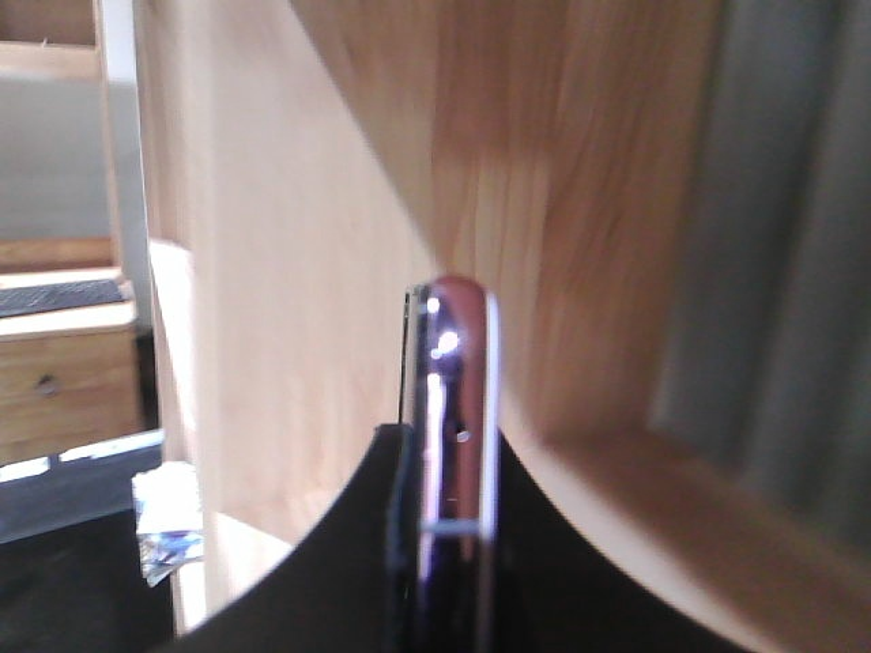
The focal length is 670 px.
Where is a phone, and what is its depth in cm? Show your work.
Position in the image: (449, 397)
Edges: (408, 463), (497, 465)
Size in the image = sqrt((497 - 408)^2 + (465 - 463)^2) = 89 px
Physical size ≈ 1.3 cm
Depth = focal length * physical size / size in the image = 670 * 1.3 / 89 = 9.8 cm
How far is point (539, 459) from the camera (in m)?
0.393
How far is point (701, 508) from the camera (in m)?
0.356
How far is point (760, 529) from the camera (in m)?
0.342
